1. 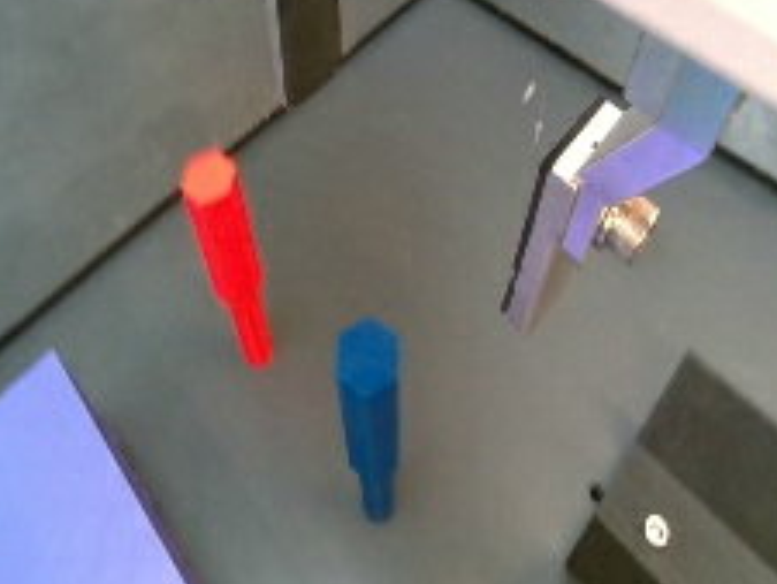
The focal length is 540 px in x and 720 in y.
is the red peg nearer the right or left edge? left
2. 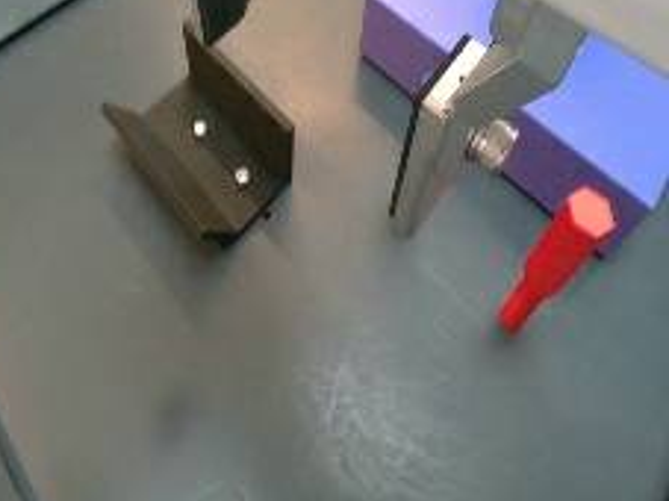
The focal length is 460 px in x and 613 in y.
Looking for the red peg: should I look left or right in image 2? right
